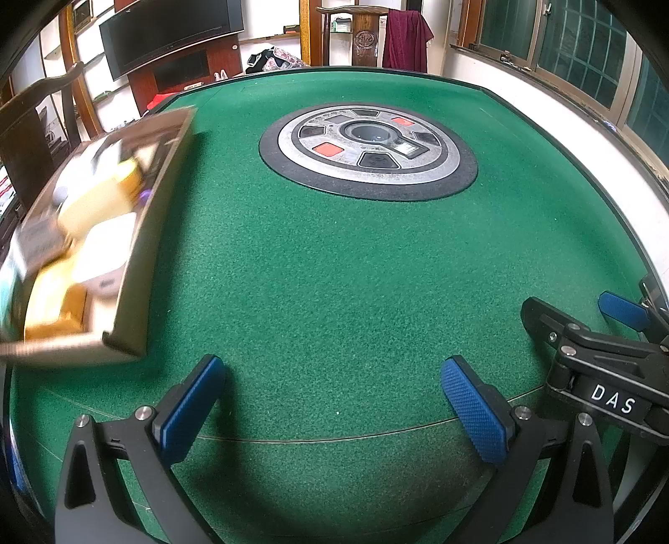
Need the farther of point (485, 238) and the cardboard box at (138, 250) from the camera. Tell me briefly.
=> Point (485, 238) is more distant.
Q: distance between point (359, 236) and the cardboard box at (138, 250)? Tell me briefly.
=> That's roughly 13.3 centimeters.
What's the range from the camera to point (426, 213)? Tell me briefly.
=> Somewhere near 16.2 centimeters.
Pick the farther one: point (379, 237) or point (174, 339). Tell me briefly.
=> Point (379, 237), it's more distant.
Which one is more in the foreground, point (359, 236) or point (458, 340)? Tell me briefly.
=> Point (458, 340), by the look of it.
